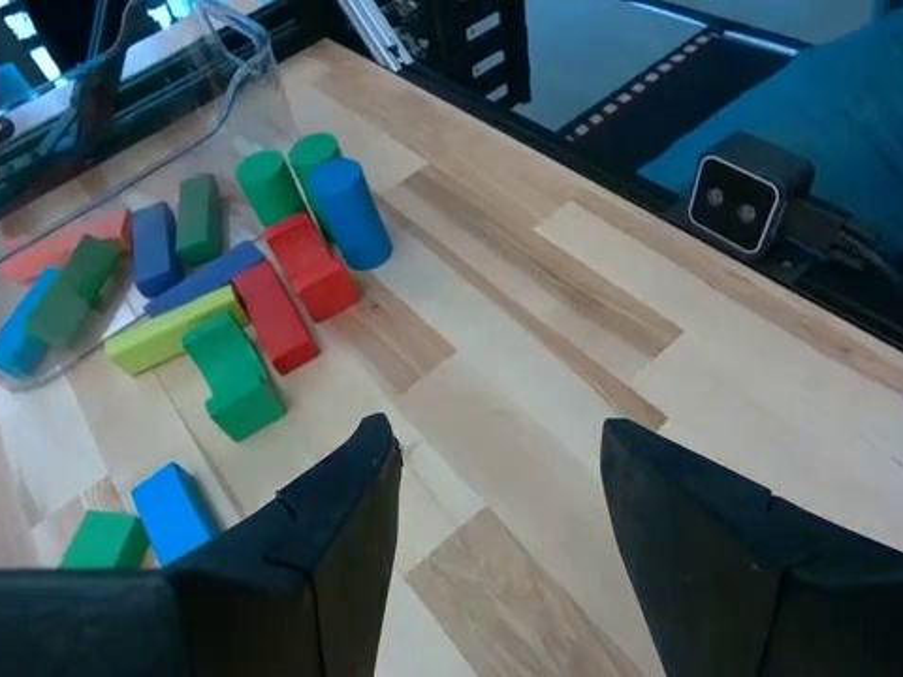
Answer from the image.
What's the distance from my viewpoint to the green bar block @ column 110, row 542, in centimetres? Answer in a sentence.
I'd say 27.2 cm.

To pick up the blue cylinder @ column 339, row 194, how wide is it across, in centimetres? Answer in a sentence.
It's about 2.8 cm across.

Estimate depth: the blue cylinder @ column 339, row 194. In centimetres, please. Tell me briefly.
32.4 cm.

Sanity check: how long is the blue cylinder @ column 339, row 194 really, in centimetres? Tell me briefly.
Maybe 6.5 cm.

